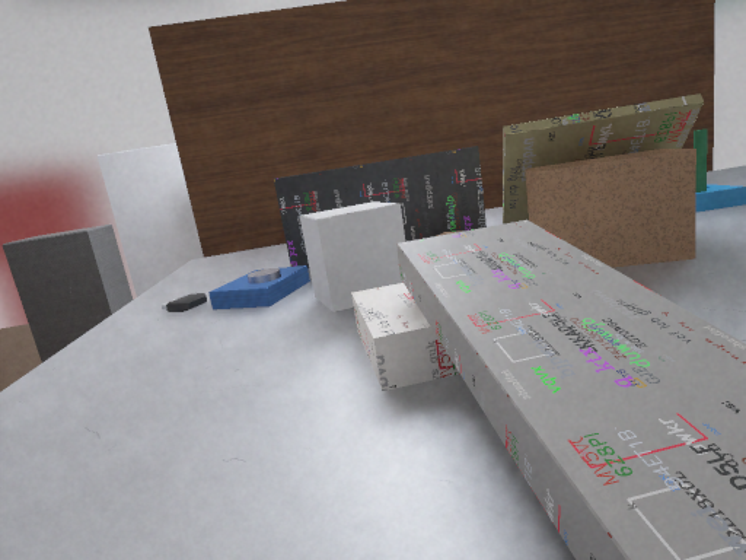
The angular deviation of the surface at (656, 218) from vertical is 0 deg.
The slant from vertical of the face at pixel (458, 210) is 0 deg.
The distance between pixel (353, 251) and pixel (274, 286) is 3.7 inches.
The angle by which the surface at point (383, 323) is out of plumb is 90 deg.
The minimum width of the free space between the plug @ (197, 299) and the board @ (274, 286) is 0.8 inches.
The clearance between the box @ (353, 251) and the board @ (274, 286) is 1.3 inches.
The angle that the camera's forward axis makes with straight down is 77 deg.
